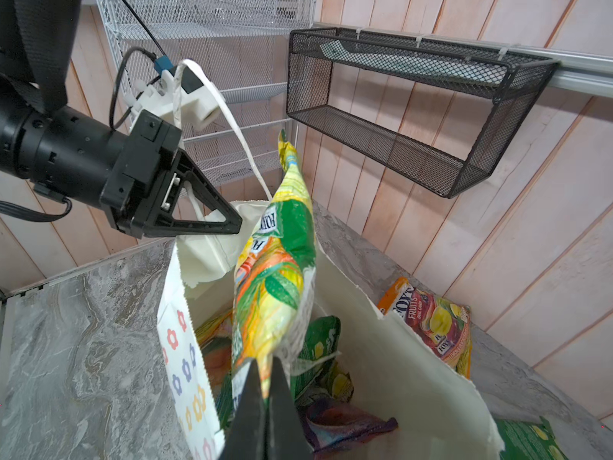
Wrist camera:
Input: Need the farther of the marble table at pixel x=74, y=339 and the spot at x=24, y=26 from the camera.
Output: marble table at pixel x=74, y=339
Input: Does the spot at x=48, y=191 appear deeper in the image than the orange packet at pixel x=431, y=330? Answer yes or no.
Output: No
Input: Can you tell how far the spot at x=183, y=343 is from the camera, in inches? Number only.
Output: 6.7
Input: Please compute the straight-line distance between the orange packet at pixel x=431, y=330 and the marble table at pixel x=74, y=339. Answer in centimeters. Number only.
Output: 59.6
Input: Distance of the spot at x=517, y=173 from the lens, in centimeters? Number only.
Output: 41.9
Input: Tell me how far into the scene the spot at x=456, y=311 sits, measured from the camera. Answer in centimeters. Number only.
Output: 49.5
